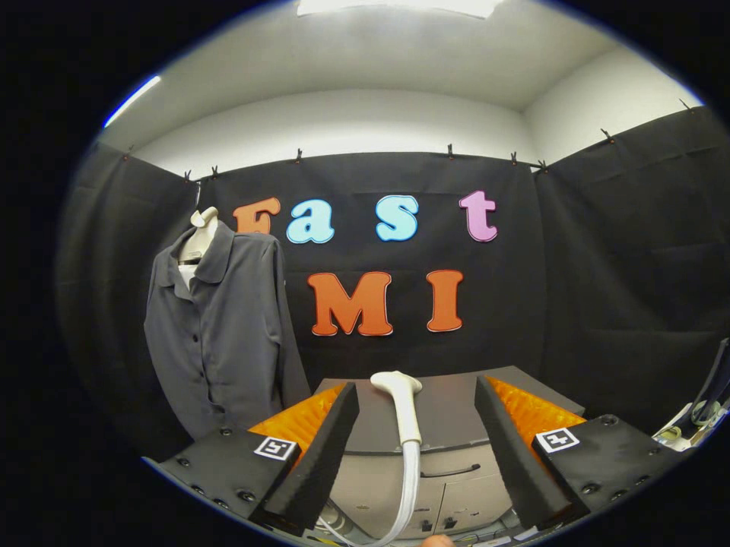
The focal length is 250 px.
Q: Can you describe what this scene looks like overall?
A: A fisheye view shows a gripper with two dark and orange fingers reaching toward a grey-topped cabinet, with a white corded handheld device between them. Black cloth hangs behind it, with colourful letters on it. A dark grey button-up garment hangs on the left.
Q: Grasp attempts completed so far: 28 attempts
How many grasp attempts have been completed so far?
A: 28 grasp attempts have been completed so far.
Q: Is the dark grey button-up shirt at <225, 334> farther from the camera than point <537, 351>?
A: no
Q: Depth reading at point <322, 296>? I need it in inches. No need to be exact.
A: 43 inches
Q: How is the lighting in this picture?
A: The room is lit by bright ceiling lights, while the edges of the round fisheye view fall to black.
Q: Which sits in front relative to the camera, point <268, 390> or point <264, 143>?
A: point <268, 390>
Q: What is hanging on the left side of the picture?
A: A dark grey button-up shirt
